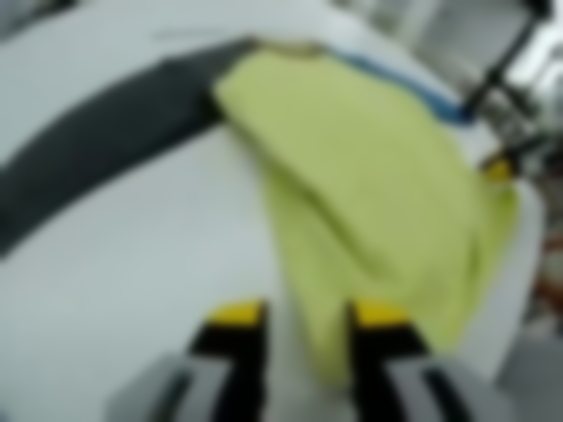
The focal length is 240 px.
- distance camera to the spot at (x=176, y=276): 12.2 centimetres
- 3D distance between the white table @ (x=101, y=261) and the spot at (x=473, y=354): 27.5 centimetres
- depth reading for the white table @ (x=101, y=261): 11.2 centimetres
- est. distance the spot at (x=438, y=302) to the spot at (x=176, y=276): 17.8 centimetres
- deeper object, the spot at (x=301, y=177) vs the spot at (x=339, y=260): the spot at (x=301, y=177)
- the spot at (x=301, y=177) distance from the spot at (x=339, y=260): 6.5 centimetres
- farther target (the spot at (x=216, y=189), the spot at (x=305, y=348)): the spot at (x=216, y=189)
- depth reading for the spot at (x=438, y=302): 14.6 centimetres
